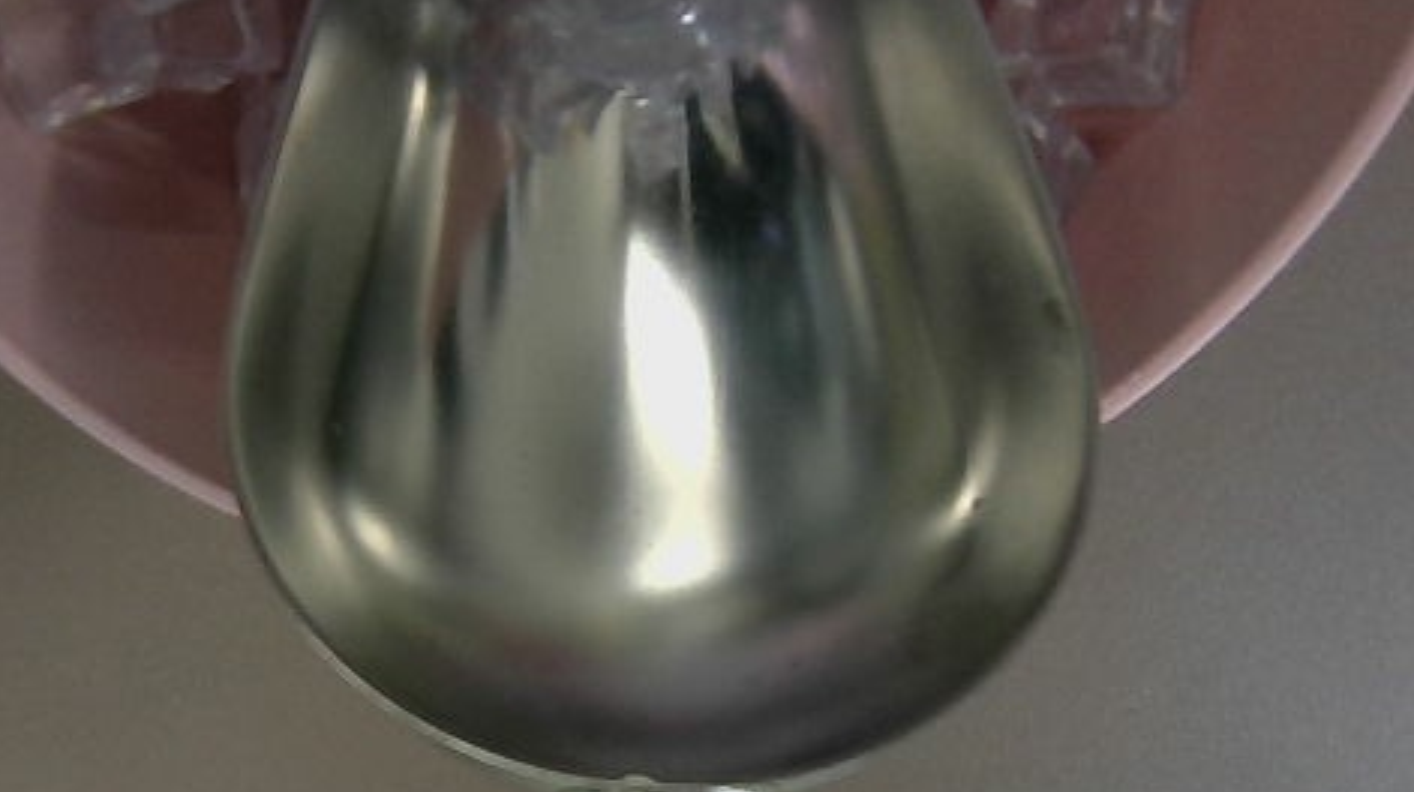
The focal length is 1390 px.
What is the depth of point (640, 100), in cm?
13.8
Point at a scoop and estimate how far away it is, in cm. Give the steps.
Position in the image: (661, 373)
Opposite edges: (271, 567), (1058, 567)
Span in the image = 1058 - 271 = 787 px
Real span: about 8.4 cm
Depth = focal length * real span / span in the image = 1390 * 8.4 / 787 = 14.8 cm
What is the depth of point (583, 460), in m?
0.137
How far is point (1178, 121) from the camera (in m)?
0.189
